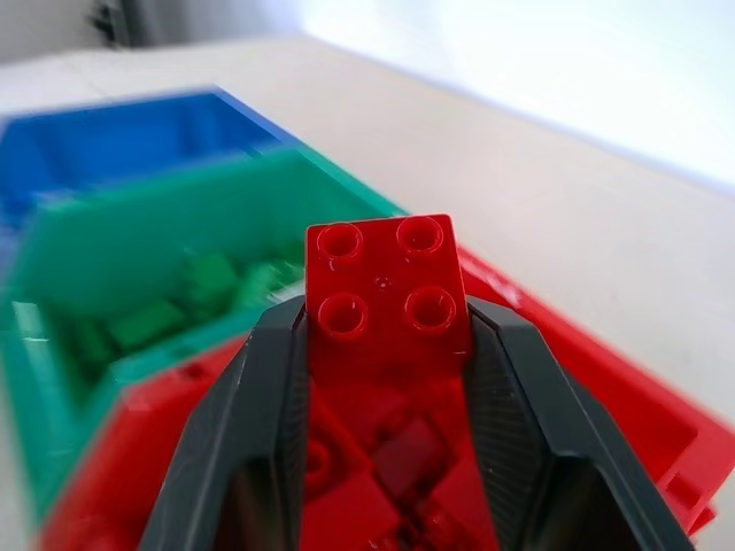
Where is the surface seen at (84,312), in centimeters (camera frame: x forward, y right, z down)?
(22.5, -13.8, 2.0)

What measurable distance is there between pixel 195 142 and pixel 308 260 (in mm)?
307

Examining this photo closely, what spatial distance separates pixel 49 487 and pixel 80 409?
3.0 cm

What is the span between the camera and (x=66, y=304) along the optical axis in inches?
8.57

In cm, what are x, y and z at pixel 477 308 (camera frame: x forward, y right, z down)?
(8.6, 2.2, 0.7)

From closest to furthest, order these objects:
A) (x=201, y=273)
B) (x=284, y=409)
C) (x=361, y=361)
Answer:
(x=284, y=409) → (x=361, y=361) → (x=201, y=273)

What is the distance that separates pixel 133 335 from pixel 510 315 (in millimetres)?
208

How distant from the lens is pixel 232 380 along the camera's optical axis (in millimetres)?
67

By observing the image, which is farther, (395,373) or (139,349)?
(139,349)

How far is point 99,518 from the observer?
0.134 m

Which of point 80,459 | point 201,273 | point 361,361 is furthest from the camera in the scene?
point 201,273

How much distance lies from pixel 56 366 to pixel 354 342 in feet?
0.492

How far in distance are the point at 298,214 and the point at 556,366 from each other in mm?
228

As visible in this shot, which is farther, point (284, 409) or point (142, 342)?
point (142, 342)

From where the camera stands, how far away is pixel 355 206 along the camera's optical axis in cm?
24.8

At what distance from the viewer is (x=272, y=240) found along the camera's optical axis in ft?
0.914

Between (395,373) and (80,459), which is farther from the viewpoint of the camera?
(80,459)

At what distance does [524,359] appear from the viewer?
6.9 cm

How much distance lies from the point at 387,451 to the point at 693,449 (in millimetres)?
97

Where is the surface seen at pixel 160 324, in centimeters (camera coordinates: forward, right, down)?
(24.0, -10.7, 2.8)

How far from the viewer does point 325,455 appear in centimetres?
15.9

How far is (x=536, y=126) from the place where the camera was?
568mm

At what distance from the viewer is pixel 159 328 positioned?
0.238 m
